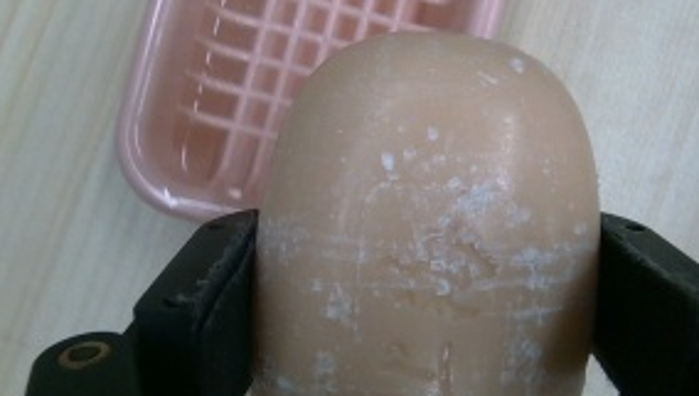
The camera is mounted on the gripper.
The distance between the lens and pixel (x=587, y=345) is 8.4 cm.
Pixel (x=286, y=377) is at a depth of 7.8 cm.
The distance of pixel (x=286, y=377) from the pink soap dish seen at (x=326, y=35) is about 11.4 cm.
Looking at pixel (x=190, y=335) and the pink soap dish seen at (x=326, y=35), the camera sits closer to pixel (x=190, y=335).
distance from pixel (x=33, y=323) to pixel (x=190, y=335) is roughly 12.8 cm
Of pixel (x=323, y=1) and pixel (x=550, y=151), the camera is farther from pixel (x=323, y=1).
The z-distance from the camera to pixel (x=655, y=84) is 16.1 cm.
